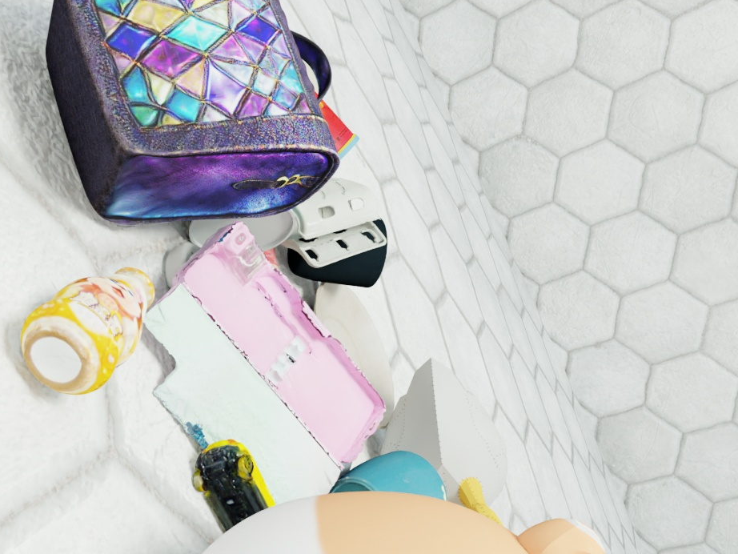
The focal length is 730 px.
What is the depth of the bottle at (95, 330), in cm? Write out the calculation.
Edges: (21, 330), (142, 330)
True size ≈ 8.0 cm
Size in the image = 142 - 21 = 121 px
Distance = focal length · true size / size in the image = 730 · 8.0 / 121 = 48.3 cm
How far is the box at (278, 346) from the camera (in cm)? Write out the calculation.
Edges: (173, 278), (338, 480)
True size ≈ 21.8 cm
Size in the image = √((338 - 173)² + (480 - 278)²) = 261 px
Distance = focal length · true size / size in the image = 730 · 21.8 / 261 = 61.0 cm
